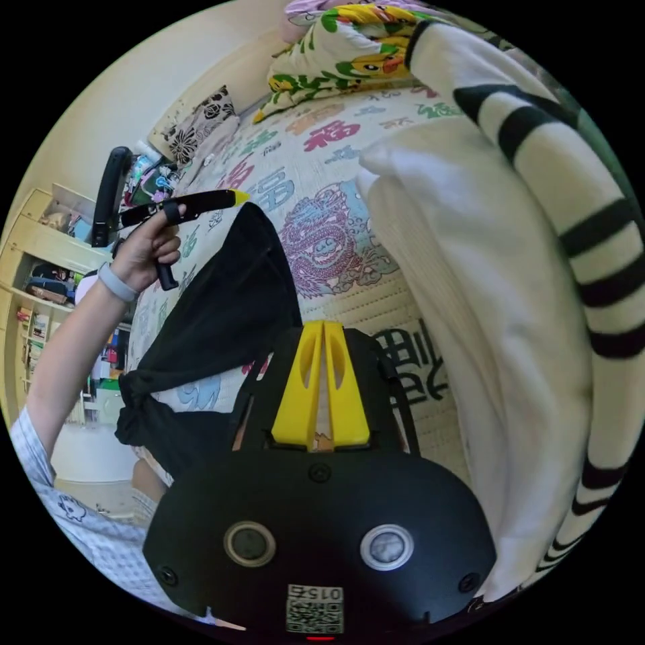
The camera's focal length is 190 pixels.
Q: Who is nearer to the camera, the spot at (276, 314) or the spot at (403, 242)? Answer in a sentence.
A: Looking at the spot at (276, 314) and the spot at (403, 242), what sits nearer the lens is the spot at (403, 242).
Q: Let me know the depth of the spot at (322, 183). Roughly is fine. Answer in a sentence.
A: From where the picture was taken, the spot at (322, 183) is about 22 cm away.
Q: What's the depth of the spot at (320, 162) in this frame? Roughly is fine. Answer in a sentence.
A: The spot at (320, 162) lies at roughly 24 cm from the camera.
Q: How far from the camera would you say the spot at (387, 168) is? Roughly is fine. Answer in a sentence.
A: From where the picture was taken, the spot at (387, 168) is about 7 cm away.
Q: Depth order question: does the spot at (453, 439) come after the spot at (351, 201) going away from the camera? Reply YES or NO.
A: NO
